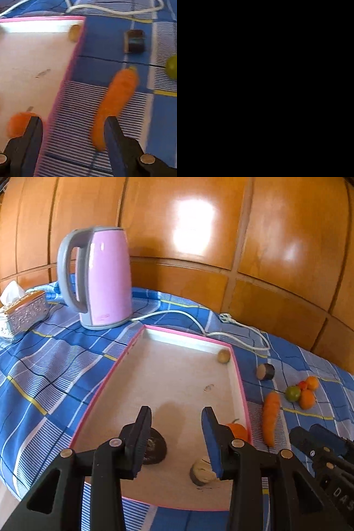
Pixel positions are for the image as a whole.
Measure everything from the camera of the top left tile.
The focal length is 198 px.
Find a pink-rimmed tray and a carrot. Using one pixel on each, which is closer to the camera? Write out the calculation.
Pink-rimmed tray: at (13, 66), depth ≈ 29.6 cm
Carrot: at (114, 101), depth ≈ 19.7 cm
Comparison: 19.7 < 29.6
Closer to the camera: carrot
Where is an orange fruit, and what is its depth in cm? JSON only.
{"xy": [19, 123], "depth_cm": 17.6}
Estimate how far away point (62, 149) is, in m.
0.186
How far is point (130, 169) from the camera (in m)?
0.073
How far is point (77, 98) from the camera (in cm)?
23.4
